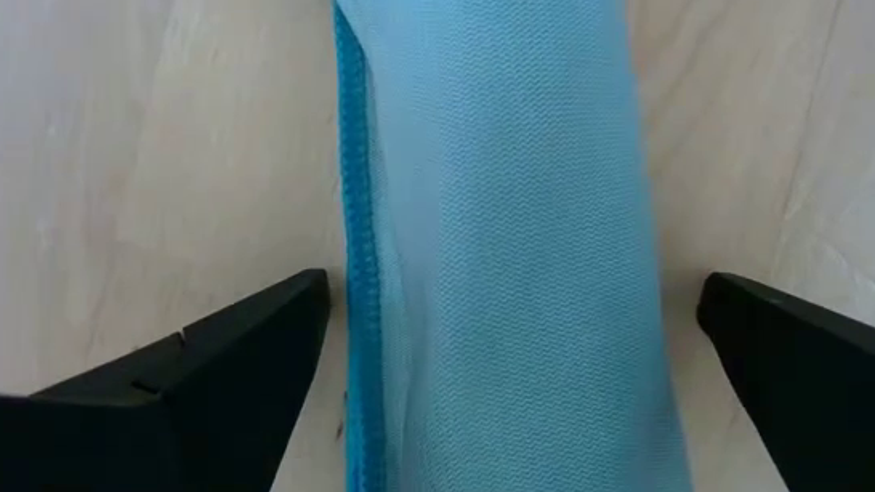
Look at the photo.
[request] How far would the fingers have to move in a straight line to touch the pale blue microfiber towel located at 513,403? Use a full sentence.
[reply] The straight-line distance between the gripper tips and the pale blue microfiber towel located at 513,403 is 2.1 cm.
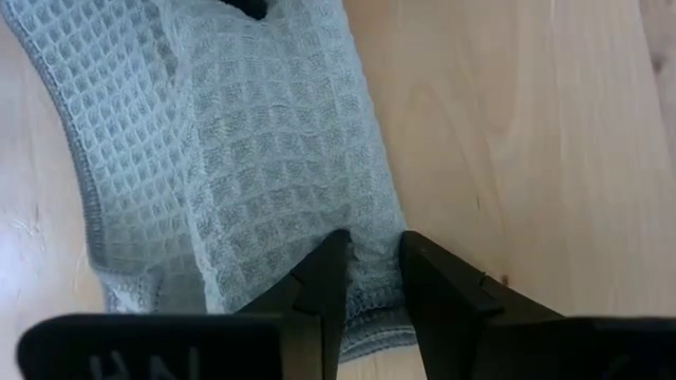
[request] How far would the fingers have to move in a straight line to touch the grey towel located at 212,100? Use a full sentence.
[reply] The straight-line distance between the gripper tips and the grey towel located at 212,100 is 6.8 cm.
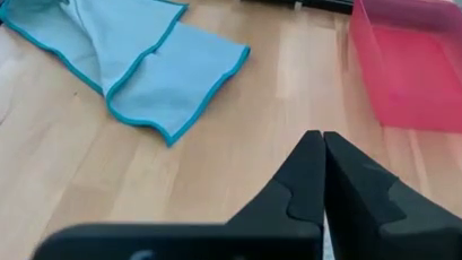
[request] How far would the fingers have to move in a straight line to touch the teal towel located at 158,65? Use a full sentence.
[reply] The straight-line distance between the gripper tips and the teal towel located at 158,65 is 39.4 cm.
